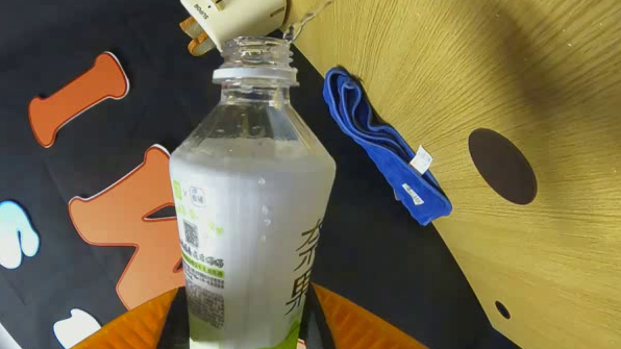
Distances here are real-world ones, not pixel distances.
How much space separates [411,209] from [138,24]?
71.1cm

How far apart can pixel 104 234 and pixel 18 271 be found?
392mm

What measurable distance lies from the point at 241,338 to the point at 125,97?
0.676 metres

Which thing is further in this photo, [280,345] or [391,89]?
[391,89]

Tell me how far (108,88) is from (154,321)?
2.258 ft

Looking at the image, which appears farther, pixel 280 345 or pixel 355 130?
pixel 355 130

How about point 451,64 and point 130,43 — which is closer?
point 451,64

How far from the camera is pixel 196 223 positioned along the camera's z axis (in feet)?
0.308

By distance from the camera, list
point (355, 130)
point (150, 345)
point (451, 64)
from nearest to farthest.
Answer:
1. point (150, 345)
2. point (451, 64)
3. point (355, 130)

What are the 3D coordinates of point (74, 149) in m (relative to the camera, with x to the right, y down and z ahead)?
(-0.509, -0.056, 0.590)

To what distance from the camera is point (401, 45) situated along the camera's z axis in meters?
0.306

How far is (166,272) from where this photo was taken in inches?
23.33

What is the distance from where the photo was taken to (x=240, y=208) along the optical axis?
8.9cm

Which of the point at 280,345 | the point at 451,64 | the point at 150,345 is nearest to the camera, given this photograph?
the point at 150,345

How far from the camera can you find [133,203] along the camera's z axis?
1.961 ft

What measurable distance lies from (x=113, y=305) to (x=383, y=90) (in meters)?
0.742

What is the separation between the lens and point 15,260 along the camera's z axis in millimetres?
591

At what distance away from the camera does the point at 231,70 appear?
10.0cm

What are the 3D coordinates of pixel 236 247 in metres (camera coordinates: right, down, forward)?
(-0.021, 0.024, 0.093)

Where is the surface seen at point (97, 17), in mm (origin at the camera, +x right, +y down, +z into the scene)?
(-447, -392, 536)

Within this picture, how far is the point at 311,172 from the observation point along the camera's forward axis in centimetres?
9.4

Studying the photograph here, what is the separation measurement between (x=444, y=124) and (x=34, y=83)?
33.06 inches

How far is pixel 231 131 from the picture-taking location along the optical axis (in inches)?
3.81
